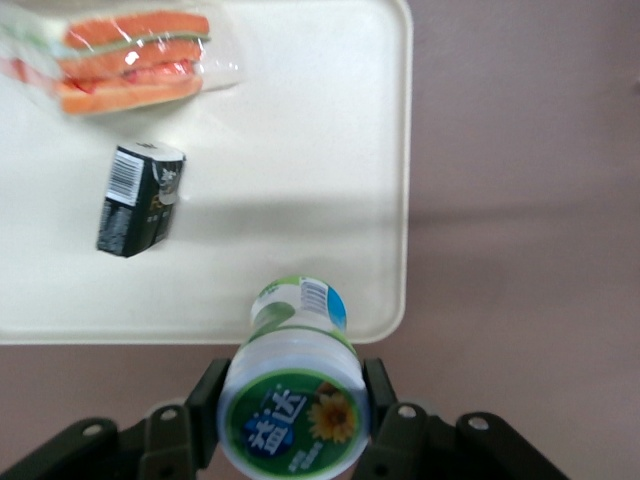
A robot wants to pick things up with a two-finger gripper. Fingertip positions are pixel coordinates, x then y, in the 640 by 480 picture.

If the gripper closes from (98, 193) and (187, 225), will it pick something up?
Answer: Yes

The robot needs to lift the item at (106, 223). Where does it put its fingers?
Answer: [[103, 168], [192, 209]]

